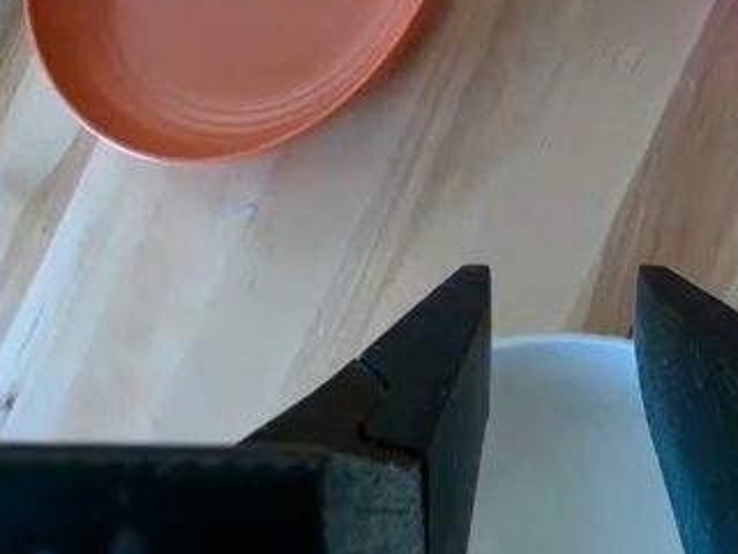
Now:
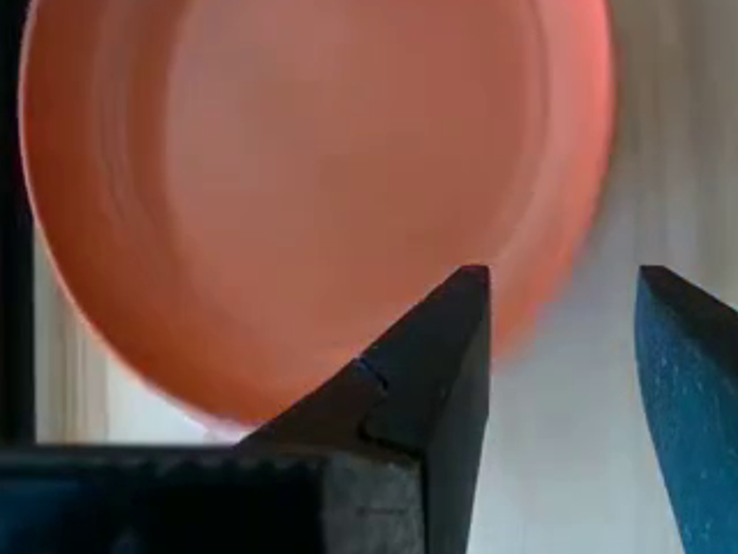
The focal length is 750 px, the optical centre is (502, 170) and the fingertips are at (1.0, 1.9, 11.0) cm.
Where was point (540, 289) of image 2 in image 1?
[308, 122]
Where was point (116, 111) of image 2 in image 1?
out of view
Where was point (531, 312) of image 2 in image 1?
[291, 139]
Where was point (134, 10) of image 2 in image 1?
out of view
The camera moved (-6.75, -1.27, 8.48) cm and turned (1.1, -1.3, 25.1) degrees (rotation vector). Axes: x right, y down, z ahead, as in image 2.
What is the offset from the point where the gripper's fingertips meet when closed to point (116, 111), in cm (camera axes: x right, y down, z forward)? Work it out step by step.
In image 1: out of view, so can't triangulate
Estimated depth: about 25.2 cm
Right of the camera = (x - centre x) * depth / focal length = (116 - 502) * 25.2 / 750 = -13.0 cm
Down from the camera = (y - centre y) * depth / focal length = (111 - 170) * 25.2 / 750 = -2.0 cm
Offset = (right, down, depth) - fingertips = (-13.0, -2.0, 25.2) - (1.0, 1.9, 11.0) = (-14.0, -3.9, 14.2) cm
Would closing now pinch that exact spot? no
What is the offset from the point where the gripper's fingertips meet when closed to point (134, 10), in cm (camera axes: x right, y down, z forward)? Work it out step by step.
In image 1: out of view, so can't triangulate
Estimated depth: about 25.0 cm
Right of the camera = (x - centre x) * depth / focal length = (134 - 502) * 25.0 / 750 = -12.3 cm
Down from the camera = (y - centre y) * depth / focal length = (10 - 170) * 25.0 / 750 = -5.3 cm
Offset = (right, down, depth) - fingertips = (-12.3, -5.3, 25.0) - (1.0, 1.9, 11.0) = (-13.3, -7.2, 14.0) cm
Would closing now pinch that exact spot? no
